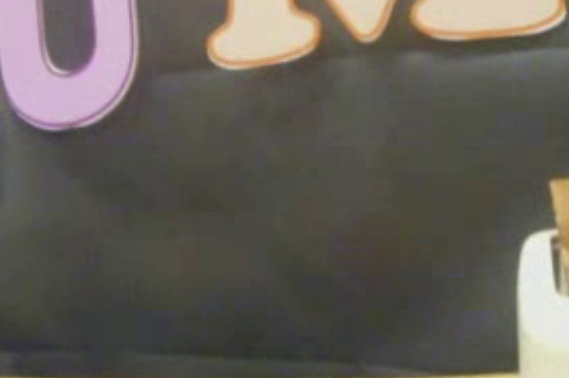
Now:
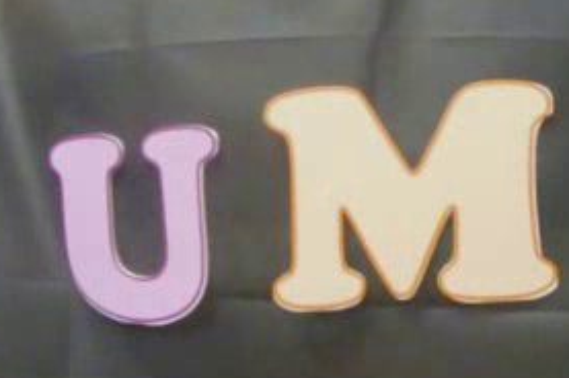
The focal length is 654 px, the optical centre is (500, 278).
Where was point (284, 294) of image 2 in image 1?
[221, 50]
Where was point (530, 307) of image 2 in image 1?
[534, 43]
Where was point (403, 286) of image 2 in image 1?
[368, 25]
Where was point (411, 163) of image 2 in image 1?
out of view
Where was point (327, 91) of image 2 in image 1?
out of view
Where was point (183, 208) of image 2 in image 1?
out of view
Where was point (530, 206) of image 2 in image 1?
out of view
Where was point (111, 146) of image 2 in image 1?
out of view
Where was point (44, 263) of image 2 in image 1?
out of view
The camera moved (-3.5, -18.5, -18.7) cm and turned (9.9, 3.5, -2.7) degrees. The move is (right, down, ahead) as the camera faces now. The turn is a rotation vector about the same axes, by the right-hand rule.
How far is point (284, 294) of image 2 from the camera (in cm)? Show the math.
Same point in image 1: (221, 50)
Lens distortion: too large to triangulate
Depth by eye: about 80.8 cm
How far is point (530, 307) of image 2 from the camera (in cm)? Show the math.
Same point in image 1: (534, 43)
Lens distortion: too large to triangulate
Depth by eye: about 82.0 cm
